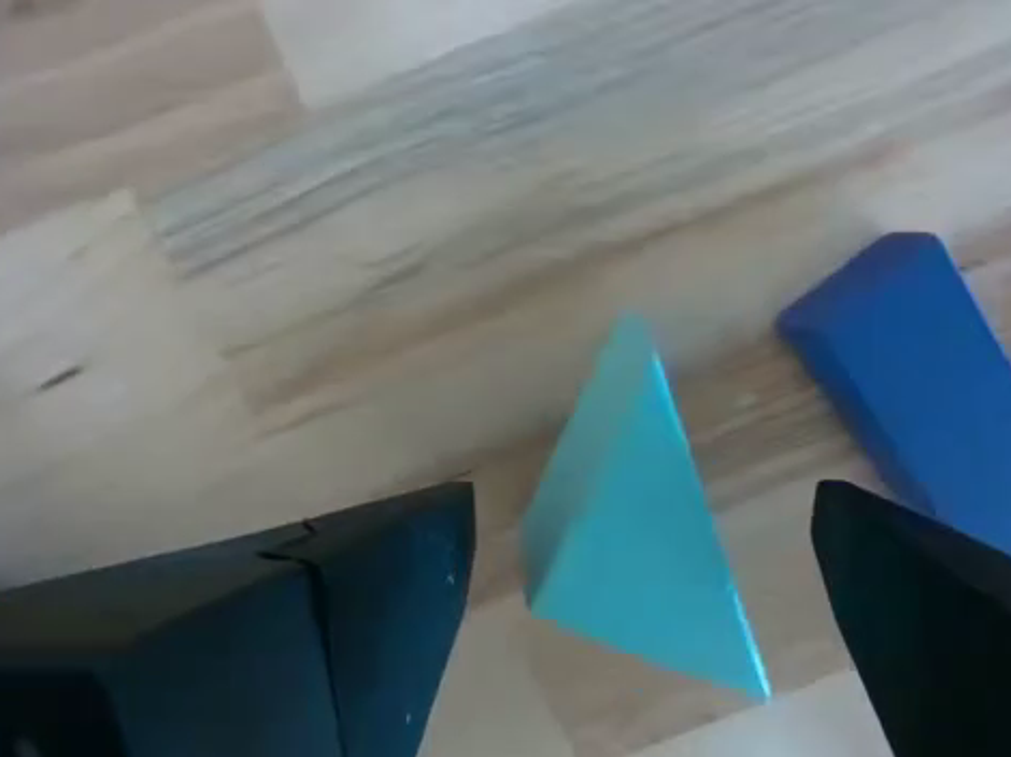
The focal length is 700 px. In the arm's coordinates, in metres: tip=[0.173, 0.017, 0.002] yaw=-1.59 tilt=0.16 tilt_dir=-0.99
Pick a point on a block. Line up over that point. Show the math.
Block: at (629, 577)
Spot straight below the gripper: (645, 515)
Error right in the image ≈ -0.005 m
Error up in the image ≈ -0.003 m
Image right, in the arm's axes = (cos(yaw), sin(yaw)) = (cos(-1.59), sin(-1.59)) = (-0.019, -1.000)
Image up, in the arm's axes = (-sin(yaw), cos(yaw)) = (1.000, -0.019)
Move = error right × image right + error up × image up = -0.005 × (-0.019, -1.000) + (-0.003) × (1.000, -0.019) = (-0.003, 0.005) m
New position = tip + move = (0.173, 0.017) + (-0.003, 0.005) = (0.170, 0.022) m
Length of the move = √((-0.003)² + 0.005²) = 0.006 m
Lined up already (within 0.02 m)? 0.006 < 0.02, so yes
